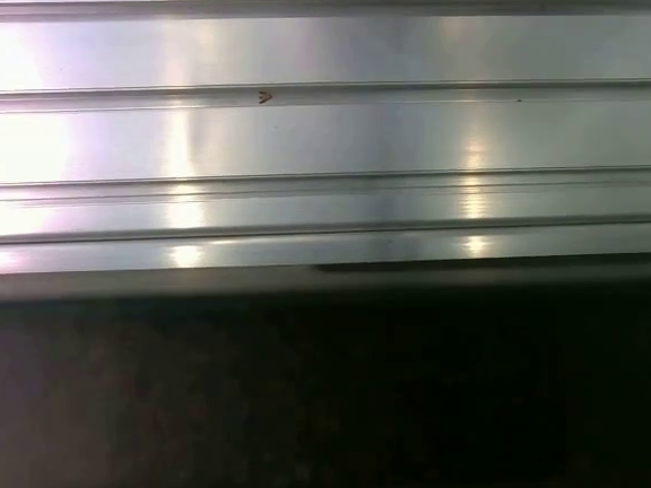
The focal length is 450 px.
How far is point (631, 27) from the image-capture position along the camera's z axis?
0.201 m

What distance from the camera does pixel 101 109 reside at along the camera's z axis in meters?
0.197

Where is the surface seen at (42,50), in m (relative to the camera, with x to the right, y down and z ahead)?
(-0.123, -0.084, 0.192)

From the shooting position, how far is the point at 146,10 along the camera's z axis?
193mm

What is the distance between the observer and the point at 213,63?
195 millimetres

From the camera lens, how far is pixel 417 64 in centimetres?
19.9

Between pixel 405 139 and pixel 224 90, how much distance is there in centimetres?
8.4

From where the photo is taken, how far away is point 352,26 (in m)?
0.198

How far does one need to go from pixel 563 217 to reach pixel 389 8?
4.91 inches

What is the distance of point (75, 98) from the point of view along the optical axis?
0.641ft

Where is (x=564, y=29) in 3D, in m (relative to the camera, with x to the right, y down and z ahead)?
(0.108, -0.097, 0.199)

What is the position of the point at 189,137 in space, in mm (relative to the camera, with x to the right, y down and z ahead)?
(-61, -48, 200)

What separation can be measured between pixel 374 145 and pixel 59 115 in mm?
141

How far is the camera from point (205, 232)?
8.04 inches

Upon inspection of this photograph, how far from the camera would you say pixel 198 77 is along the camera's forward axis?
0.195 metres

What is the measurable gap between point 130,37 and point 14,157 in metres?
0.074

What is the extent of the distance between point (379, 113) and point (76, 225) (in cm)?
14.6

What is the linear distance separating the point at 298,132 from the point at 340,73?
32mm
